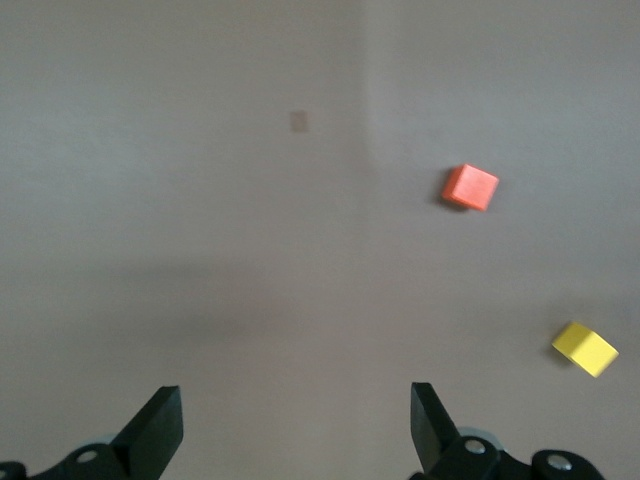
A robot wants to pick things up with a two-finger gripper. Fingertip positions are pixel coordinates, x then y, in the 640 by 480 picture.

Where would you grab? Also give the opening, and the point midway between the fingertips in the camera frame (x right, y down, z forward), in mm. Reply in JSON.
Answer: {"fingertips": [[571, 368], [587, 323]], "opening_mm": 73, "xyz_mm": [388, 154, 581]}

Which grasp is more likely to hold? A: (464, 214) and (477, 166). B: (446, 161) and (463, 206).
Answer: A

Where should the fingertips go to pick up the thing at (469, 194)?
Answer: [[447, 209], [477, 163]]

